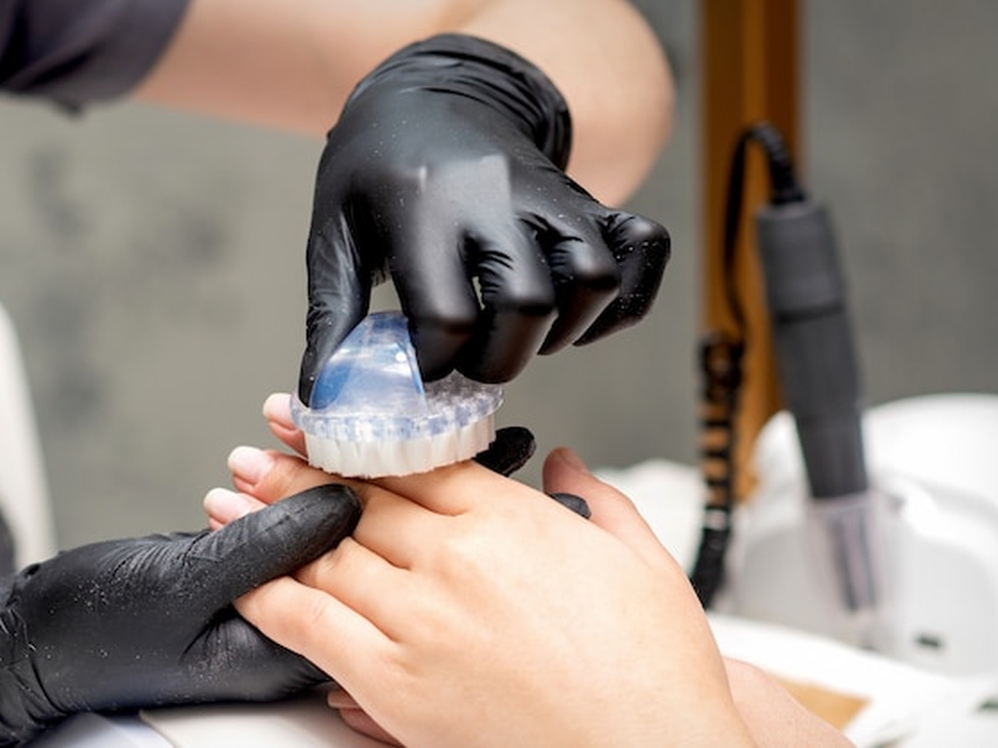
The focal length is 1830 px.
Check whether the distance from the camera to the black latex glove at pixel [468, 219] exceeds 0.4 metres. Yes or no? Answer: yes
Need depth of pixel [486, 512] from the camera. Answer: 0.563 metres
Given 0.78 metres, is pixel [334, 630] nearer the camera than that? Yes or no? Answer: yes
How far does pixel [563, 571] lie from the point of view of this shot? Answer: 0.551 metres
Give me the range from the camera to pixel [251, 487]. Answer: 0.607 metres
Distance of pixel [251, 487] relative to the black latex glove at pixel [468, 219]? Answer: 0.119 metres
